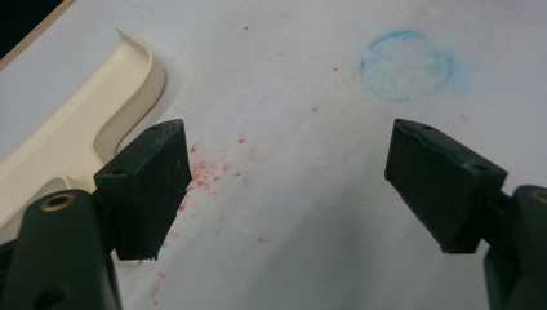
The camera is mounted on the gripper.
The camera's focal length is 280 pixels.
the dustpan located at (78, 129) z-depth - 22.0 centimeters
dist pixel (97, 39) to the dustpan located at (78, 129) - 11.4 centimeters
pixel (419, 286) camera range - 10.6 centimeters
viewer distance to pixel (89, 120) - 22.0 centimeters
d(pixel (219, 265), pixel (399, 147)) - 9.7 centimeters
